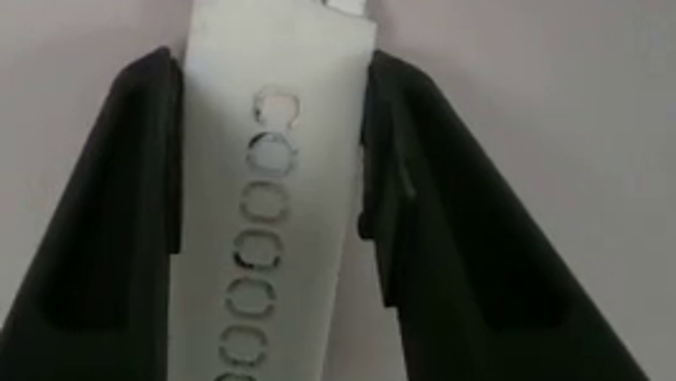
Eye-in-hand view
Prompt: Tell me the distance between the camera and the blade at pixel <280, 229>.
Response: The blade at pixel <280, 229> sits about 5 inches away.

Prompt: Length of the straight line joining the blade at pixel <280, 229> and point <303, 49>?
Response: About 1 inch, straight-line.

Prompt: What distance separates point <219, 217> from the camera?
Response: I'd estimate 5 inches.

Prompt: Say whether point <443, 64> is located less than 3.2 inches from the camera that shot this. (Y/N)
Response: N

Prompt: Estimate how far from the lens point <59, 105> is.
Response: Approximately 5 inches.

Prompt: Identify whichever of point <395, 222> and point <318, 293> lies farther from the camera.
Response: Point <318, 293>, I'd say.

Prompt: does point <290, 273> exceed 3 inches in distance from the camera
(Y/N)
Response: Y

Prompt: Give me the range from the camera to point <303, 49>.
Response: 5 inches or so.

